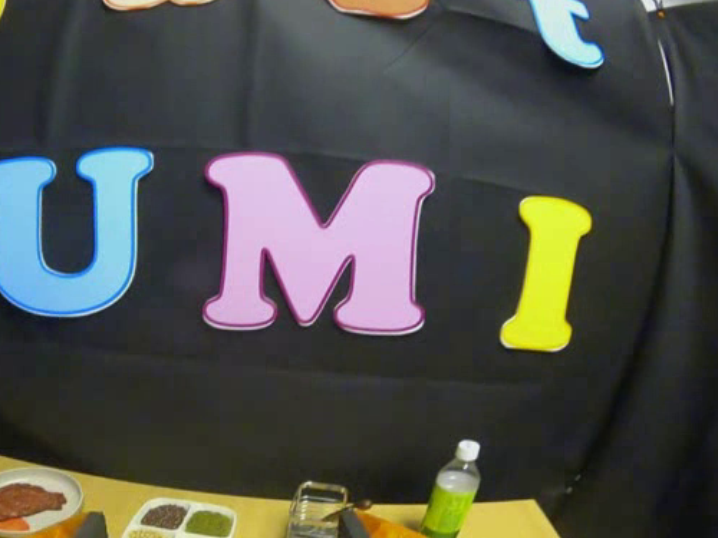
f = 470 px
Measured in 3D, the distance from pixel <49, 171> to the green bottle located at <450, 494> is 0.845 metres.
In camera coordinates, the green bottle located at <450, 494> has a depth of 0.561 metres.
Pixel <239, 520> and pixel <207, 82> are 0.814 metres apart.
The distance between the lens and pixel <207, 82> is 0.698 metres.
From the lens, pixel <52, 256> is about 0.667 metres away.
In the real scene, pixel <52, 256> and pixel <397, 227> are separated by 0.576 metres, point to point.
